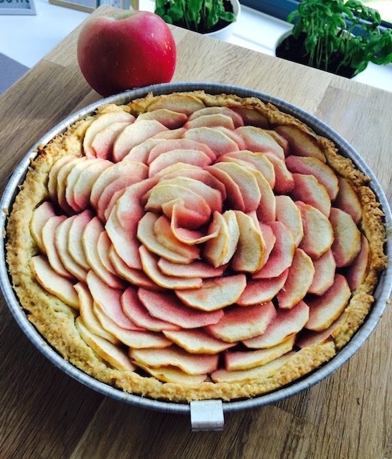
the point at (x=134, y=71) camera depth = 52 centimeters.
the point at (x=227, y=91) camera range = 52 centimeters.
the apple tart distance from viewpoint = 45 centimeters.
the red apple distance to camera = 51 centimeters.
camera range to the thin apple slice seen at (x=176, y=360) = 42 centimeters.
